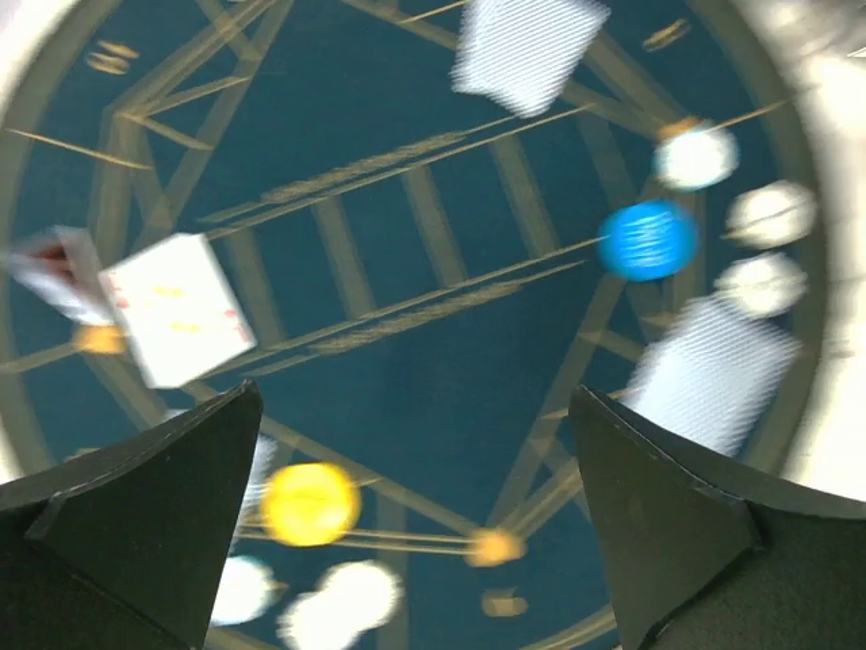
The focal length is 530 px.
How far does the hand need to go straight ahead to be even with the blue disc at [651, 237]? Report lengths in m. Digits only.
0.185
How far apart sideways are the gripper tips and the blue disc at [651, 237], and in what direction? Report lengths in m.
right 0.146
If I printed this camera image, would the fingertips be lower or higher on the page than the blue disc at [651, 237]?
lower
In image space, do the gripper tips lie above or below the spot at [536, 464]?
above
